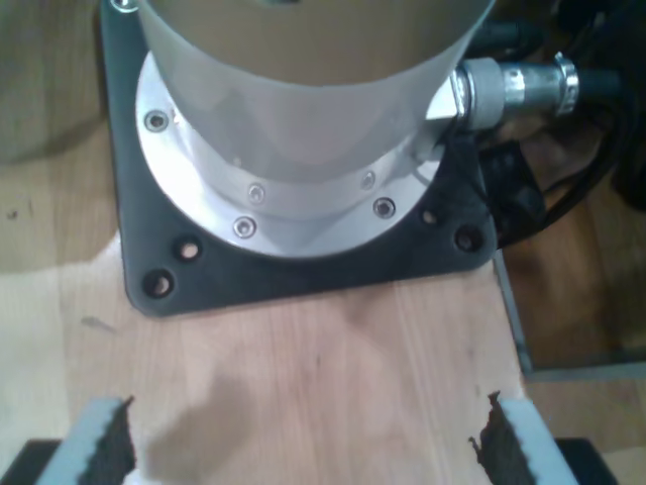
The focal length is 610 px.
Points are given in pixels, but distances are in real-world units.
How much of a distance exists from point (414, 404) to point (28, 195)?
168 mm

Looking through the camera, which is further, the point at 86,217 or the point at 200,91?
the point at 86,217

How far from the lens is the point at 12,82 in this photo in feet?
0.823

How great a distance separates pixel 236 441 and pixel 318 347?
4.5cm

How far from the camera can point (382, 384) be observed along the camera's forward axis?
0.235 metres

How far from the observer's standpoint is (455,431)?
0.233 metres

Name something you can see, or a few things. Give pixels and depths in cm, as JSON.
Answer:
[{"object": "metal connector", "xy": [515, 90], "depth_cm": 22.1}]

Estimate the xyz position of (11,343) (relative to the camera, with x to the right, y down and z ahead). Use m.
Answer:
(-0.114, 0.035, 0.227)

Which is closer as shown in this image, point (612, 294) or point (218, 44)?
point (218, 44)

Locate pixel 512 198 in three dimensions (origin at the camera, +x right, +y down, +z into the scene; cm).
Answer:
(7.5, -1.9, 24.8)

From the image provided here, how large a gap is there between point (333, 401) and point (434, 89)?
122 millimetres

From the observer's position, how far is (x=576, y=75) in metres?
0.227

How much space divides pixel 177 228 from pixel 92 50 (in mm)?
87

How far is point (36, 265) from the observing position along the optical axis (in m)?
0.234

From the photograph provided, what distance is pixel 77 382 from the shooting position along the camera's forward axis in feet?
0.739

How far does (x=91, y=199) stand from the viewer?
0.242 metres

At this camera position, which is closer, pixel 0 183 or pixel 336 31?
pixel 336 31

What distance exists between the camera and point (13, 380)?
0.734 feet
